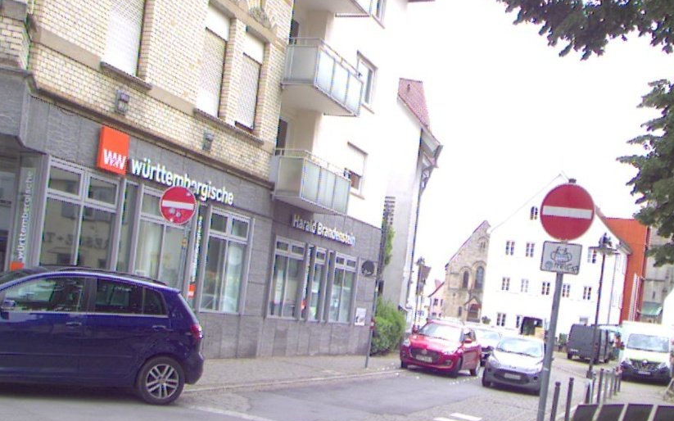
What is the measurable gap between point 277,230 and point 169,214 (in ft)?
23.3

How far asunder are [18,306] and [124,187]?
16.2ft

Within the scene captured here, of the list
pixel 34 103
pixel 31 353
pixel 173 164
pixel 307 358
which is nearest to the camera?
pixel 31 353

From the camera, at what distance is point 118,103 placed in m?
14.3

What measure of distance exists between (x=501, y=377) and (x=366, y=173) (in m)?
7.68

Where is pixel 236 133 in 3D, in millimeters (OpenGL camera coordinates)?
(-2131, 1535, -17741)

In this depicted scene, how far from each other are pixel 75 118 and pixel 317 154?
374 inches

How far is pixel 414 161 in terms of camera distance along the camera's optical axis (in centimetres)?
3328

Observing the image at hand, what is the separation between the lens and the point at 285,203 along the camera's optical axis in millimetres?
20346

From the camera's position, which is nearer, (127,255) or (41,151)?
(41,151)

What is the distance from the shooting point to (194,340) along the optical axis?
10.7 m

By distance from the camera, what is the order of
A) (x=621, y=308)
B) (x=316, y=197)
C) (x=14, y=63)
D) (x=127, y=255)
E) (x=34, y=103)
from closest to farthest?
(x=14, y=63) < (x=34, y=103) < (x=127, y=255) < (x=316, y=197) < (x=621, y=308)

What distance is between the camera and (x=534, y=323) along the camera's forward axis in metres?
64.7

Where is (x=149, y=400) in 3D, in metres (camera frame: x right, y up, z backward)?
(-2.42, -2.37, -10.37)

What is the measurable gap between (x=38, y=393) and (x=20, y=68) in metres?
4.49

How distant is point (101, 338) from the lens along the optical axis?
32.9 feet

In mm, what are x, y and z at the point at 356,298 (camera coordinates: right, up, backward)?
(601, -2635, -24812)

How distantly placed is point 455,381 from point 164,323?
12.6 metres

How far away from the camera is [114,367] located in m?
10.1

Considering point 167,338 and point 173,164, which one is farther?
point 173,164

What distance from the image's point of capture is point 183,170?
15964 mm

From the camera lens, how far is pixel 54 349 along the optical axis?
977cm

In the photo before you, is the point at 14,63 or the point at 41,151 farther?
the point at 41,151
